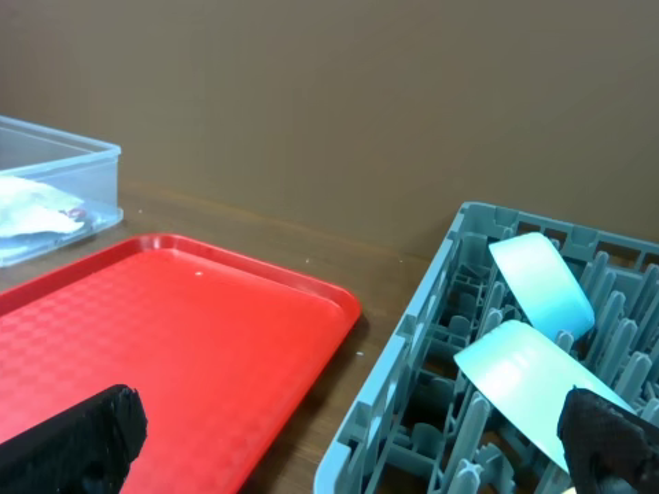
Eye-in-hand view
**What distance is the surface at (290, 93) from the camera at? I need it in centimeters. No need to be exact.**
Around 62 cm.

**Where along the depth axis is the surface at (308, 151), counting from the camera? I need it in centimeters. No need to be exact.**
About 64 cm.

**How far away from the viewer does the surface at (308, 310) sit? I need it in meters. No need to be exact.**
Looks like 0.47 m.

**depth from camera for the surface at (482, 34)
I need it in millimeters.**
Somewhere near 504 mm.

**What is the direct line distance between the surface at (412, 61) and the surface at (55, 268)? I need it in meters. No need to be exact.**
0.48 m

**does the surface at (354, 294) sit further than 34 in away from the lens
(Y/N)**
N

